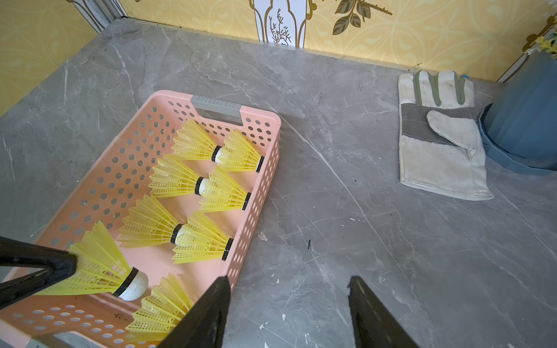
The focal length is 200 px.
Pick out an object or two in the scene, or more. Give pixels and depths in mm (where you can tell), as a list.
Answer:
- pot (524, 120)
- box (268, 168)
- glove (437, 144): 338 mm

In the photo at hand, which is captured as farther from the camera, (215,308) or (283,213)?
(283,213)

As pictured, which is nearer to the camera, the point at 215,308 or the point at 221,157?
the point at 215,308

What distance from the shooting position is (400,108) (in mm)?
376

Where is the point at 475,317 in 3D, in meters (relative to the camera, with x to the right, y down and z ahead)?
(0.229, 0.159, 0.234)

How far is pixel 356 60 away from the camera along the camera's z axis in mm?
455

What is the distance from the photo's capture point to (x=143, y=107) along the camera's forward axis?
29.0 centimetres

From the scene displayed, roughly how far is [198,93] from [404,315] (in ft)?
1.63

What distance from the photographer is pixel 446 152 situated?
13.00 inches

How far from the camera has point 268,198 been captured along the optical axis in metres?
0.31

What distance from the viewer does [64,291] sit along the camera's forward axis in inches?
6.07

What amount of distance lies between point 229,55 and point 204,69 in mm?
70

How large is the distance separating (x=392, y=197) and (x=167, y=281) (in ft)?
1.06

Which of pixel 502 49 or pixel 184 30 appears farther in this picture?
pixel 184 30

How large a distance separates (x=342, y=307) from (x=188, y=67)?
1.769 ft

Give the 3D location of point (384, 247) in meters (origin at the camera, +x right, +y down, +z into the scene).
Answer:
(0.138, 0.093, 0.272)

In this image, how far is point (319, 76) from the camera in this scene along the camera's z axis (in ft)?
1.41

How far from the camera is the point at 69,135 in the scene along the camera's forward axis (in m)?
0.38
